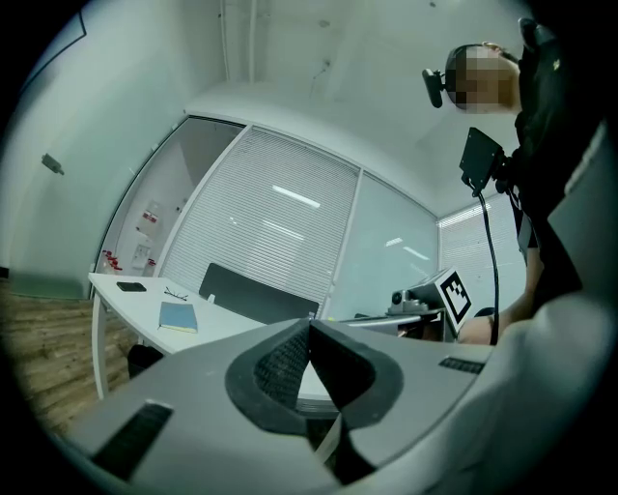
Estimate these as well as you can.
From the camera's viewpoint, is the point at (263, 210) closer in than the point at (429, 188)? yes
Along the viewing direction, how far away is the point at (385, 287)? 1.17 meters
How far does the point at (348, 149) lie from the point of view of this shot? 1.39 meters
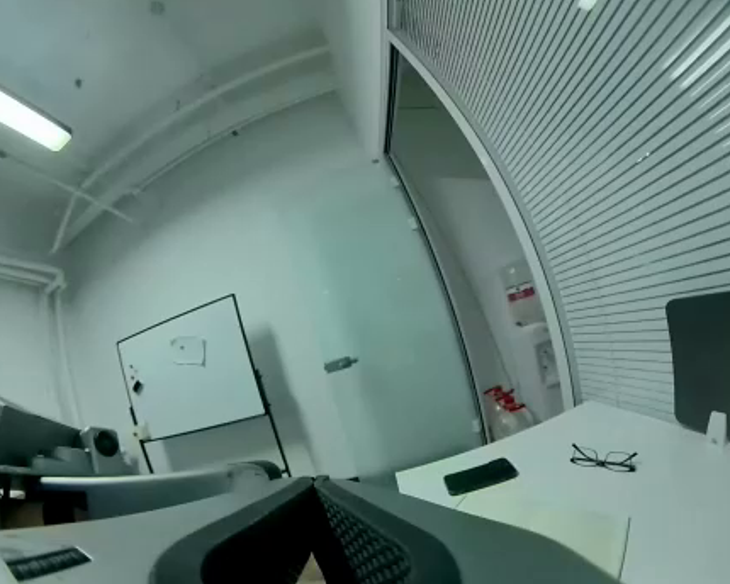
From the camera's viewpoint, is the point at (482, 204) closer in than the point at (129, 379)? no
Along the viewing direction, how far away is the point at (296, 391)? 1.79 meters
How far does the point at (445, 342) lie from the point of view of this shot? 1.63 meters
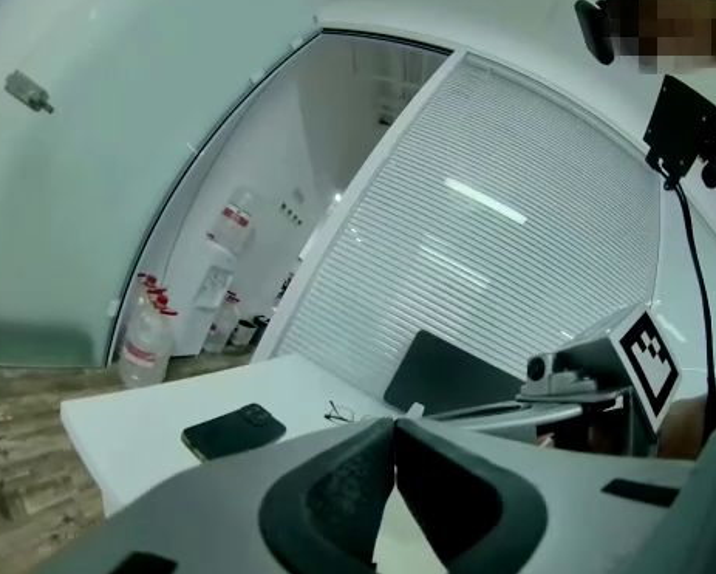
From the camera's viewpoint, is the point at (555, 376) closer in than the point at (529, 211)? yes
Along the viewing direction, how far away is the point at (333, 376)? 0.68 meters
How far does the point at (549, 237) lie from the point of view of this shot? 0.65 meters
